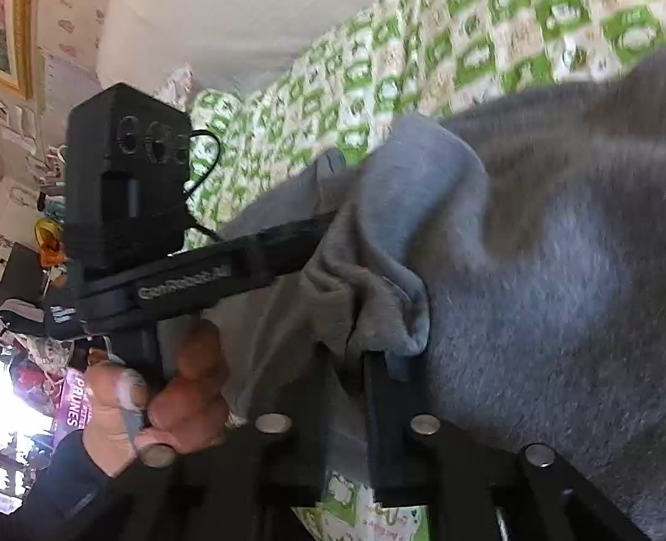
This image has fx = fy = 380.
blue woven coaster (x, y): not visible
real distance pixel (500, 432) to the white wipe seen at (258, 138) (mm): no white wipe visible
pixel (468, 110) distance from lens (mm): 200
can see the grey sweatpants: yes
